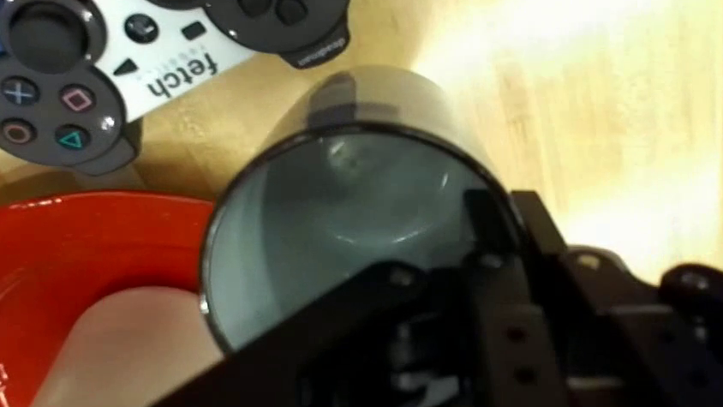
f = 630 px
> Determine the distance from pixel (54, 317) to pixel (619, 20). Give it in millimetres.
I get 292 mm.
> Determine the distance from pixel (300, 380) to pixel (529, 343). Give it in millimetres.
I get 34 mm.
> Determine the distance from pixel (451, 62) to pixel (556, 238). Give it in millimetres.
I get 136 mm.
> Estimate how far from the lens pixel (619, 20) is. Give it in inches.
About 9.9 in from the camera.
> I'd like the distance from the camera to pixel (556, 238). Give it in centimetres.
I'd estimate 13.9 cm.
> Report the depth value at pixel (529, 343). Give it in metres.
Looks like 0.094 m.
